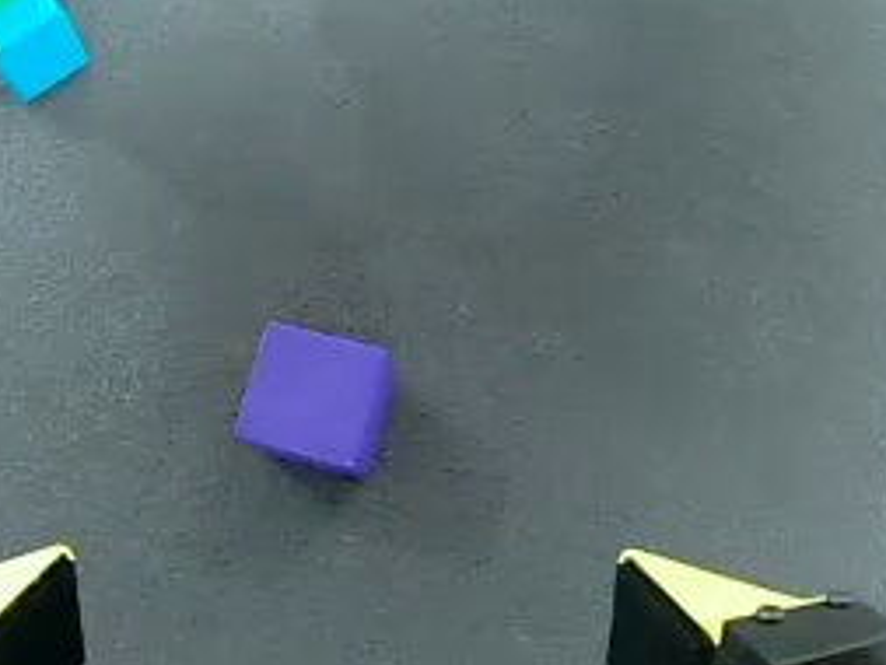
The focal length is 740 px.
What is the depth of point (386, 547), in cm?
18.7
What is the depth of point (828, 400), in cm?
18.4
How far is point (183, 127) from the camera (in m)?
0.240
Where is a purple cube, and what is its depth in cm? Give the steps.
Pixel: (320, 390)
Opposite edges: (251, 380), (382, 417)
Size in pixels = √((382 - 251)² + (417 - 380)²) = 136 px
Physical size ≈ 3.3 cm
Distance = focal length · physical size / size in pixels = 740 · 3.3 / 136 = 18.0 cm
